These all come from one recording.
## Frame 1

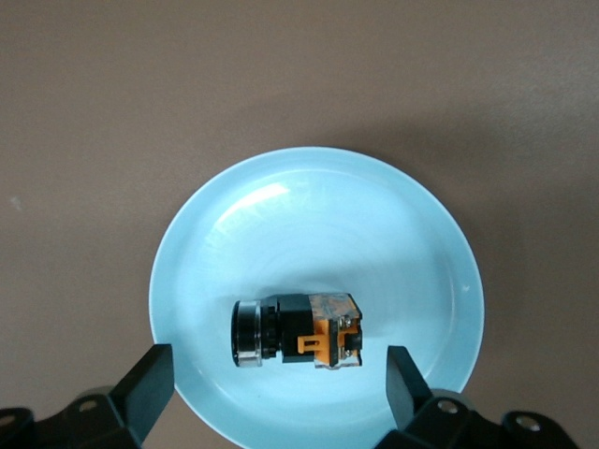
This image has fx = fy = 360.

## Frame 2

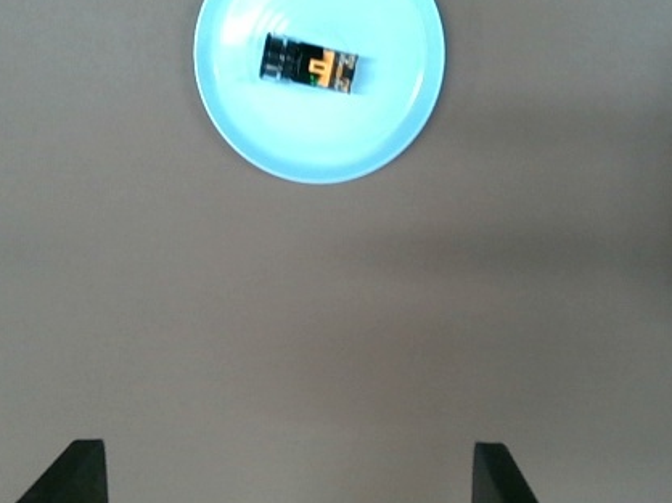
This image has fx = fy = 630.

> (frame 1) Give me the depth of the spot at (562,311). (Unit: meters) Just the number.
0.206
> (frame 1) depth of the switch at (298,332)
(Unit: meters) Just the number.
0.184
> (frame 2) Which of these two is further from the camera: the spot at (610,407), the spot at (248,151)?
spot at (610,407)
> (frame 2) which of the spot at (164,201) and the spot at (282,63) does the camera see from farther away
spot at (164,201)
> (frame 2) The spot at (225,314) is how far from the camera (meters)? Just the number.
0.537
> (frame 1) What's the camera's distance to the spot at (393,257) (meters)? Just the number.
0.203
